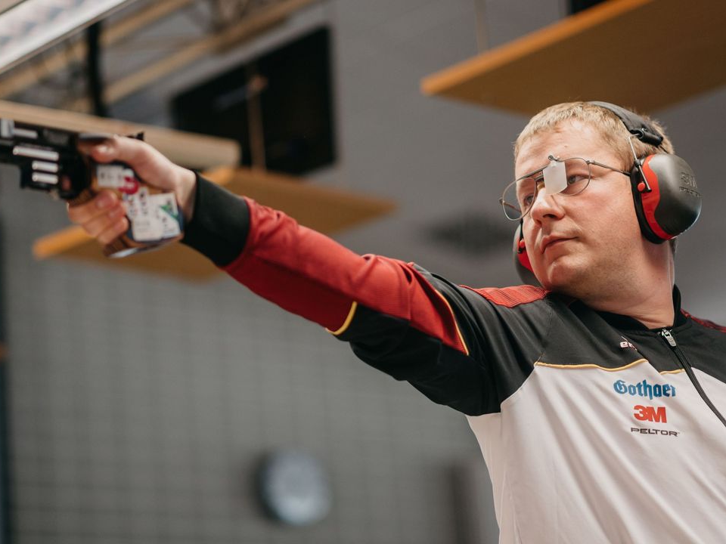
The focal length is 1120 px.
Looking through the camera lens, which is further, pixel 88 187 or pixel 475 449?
pixel 475 449

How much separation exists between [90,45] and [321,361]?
4895 mm

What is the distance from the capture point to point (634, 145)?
68.8 inches

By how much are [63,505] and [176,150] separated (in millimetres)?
3908

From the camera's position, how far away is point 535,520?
1.46m

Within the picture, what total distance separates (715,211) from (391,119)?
276 centimetres

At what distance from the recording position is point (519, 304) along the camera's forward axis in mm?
1585

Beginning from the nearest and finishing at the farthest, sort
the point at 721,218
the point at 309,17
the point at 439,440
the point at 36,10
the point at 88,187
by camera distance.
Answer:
the point at 88,187 → the point at 36,10 → the point at 309,17 → the point at 721,218 → the point at 439,440

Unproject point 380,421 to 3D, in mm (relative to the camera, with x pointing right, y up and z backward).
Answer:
(150, -1264, -9476)

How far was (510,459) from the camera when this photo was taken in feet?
4.87

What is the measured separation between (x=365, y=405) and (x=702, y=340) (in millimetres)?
7785

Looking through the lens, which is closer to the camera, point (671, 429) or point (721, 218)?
point (671, 429)

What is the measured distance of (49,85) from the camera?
609 centimetres

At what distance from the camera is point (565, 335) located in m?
1.56

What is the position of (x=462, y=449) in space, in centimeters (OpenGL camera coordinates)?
(89, -159, -1006)

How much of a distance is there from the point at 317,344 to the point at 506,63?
20.0 feet

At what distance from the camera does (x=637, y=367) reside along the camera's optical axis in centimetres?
157

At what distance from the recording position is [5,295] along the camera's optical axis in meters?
7.41

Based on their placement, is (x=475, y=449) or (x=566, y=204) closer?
(x=566, y=204)

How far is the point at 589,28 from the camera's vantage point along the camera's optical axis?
3194mm

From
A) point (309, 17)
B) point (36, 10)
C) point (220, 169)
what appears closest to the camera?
point (36, 10)

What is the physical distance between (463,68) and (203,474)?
5.26 m

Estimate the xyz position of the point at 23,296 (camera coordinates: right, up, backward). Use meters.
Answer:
(-2.30, -0.17, -7.48)
